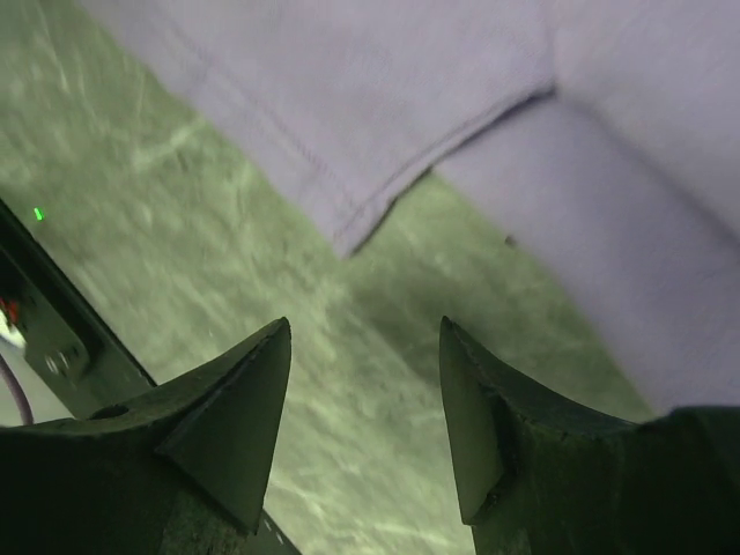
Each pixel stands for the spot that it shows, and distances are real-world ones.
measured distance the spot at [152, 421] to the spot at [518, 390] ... 2.6 inches
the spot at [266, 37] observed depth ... 5.4 inches
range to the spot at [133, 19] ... 6.3 inches
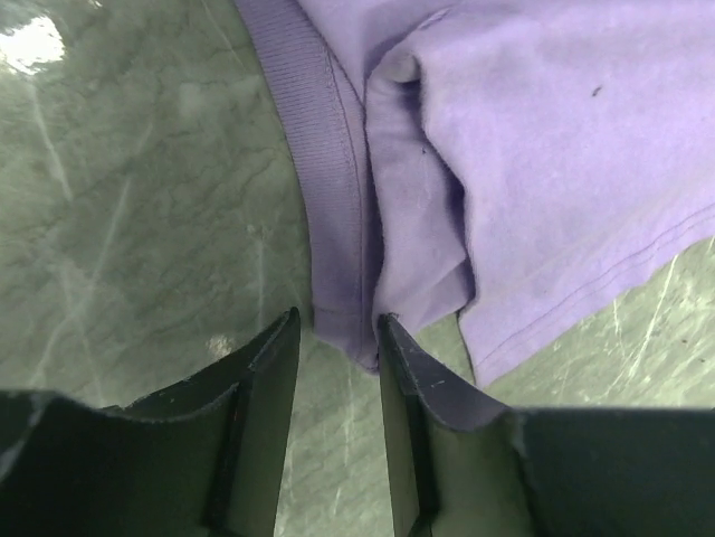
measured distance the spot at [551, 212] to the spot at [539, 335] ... 3.3 inches
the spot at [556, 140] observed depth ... 5.4 inches
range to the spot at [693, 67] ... 5.9 inches
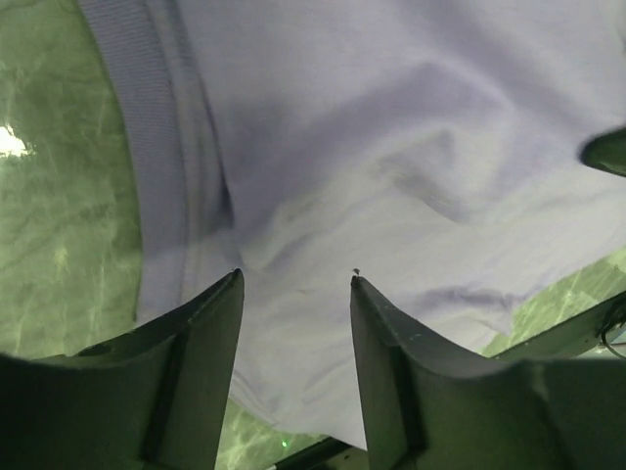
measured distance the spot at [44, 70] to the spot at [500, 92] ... 8.2 inches
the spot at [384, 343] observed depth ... 3.3 inches
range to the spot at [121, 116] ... 5.1 inches
